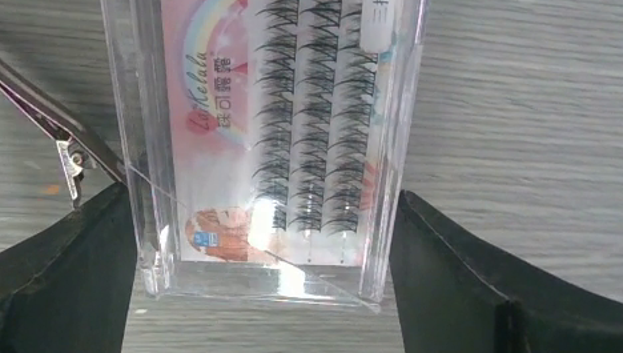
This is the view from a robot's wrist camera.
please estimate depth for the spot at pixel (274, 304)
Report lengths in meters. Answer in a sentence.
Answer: The spot at pixel (274, 304) sits about 0.187 m away.
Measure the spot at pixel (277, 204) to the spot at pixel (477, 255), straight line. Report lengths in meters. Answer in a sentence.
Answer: I'd say 0.048 m.
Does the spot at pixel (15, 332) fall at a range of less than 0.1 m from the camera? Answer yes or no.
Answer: yes
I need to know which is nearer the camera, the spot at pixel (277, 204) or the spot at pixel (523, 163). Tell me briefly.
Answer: The spot at pixel (277, 204), I think.
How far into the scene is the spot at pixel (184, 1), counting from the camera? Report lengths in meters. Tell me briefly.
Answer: About 0.107 m from the camera.
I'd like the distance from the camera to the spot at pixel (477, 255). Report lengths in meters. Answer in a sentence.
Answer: Its depth is about 0.101 m.
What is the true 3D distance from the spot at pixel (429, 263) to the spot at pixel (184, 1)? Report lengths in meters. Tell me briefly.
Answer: Somewhere around 0.069 m.
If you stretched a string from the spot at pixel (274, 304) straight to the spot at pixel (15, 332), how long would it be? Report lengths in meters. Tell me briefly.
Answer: 0.118 m or so.
